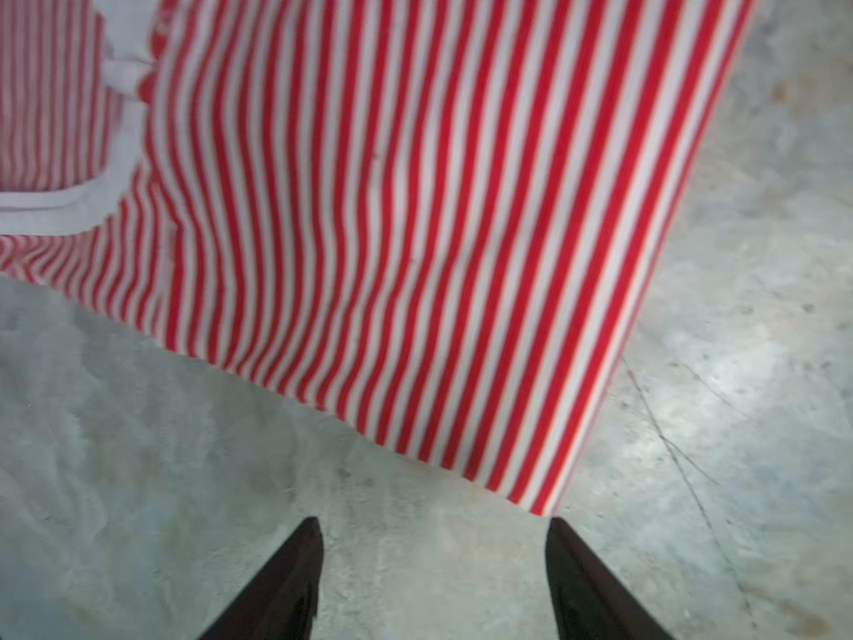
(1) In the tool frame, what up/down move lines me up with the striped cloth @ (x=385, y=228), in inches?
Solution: up 2.2
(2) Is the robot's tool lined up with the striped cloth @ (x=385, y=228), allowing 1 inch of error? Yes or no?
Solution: no
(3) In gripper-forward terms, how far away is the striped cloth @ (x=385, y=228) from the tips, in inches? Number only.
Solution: 3.3
